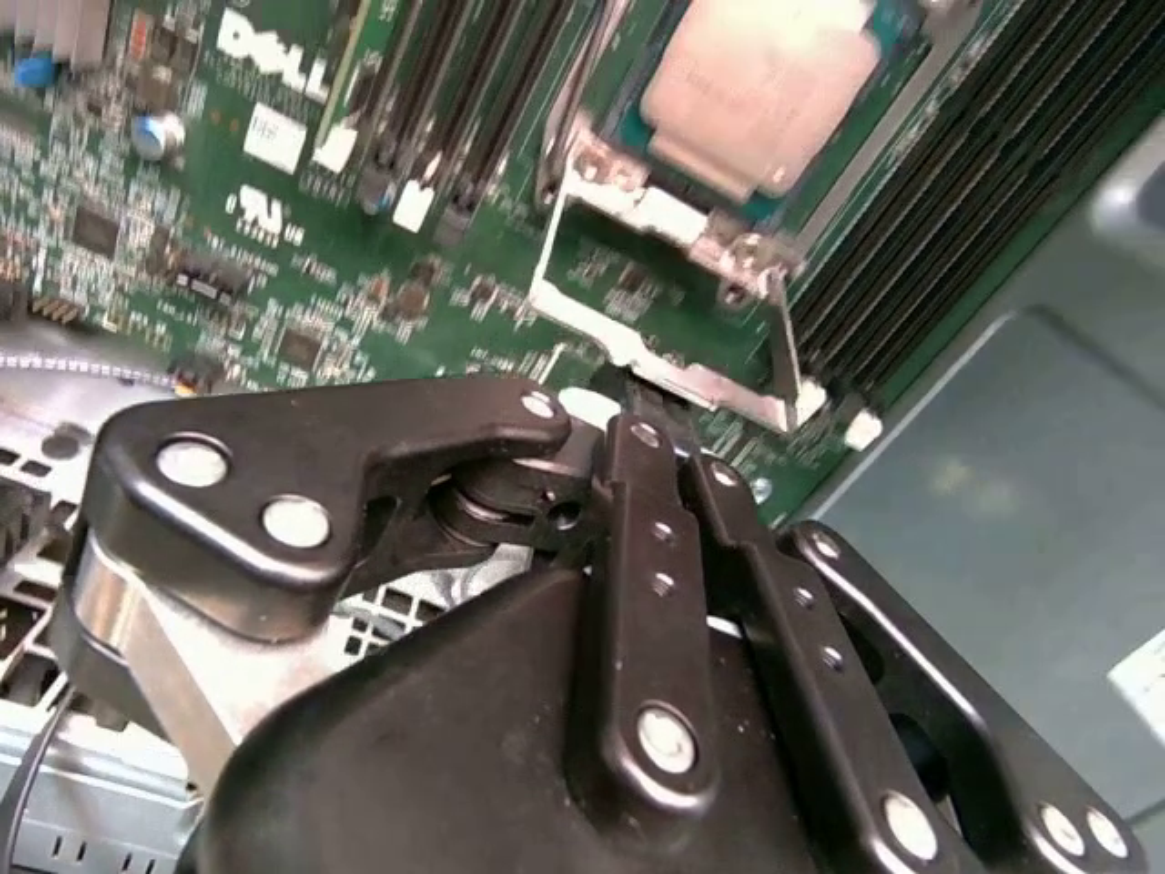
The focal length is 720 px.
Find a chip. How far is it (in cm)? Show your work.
Position in the image: (765, 82)
Opposite edges: (677, 29), (838, 124)
Size in pixels = sqrt((838 - 677)^2 + (124 - 29)^2) = 187 px
True size ≈ 4.3 cm
Depth = focal length * true size / size in pixels = 720 * 4.3 / 187 = 16.6 cm
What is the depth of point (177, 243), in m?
0.189
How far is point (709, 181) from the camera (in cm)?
17.4
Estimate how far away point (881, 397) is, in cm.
21.2
